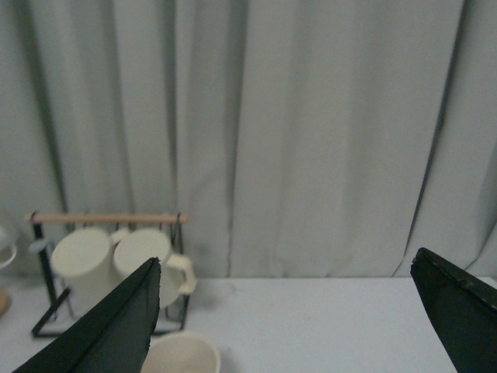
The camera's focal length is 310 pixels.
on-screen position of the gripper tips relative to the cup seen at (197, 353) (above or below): Above.
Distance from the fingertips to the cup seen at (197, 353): 14 inches.
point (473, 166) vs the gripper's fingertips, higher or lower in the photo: Higher.
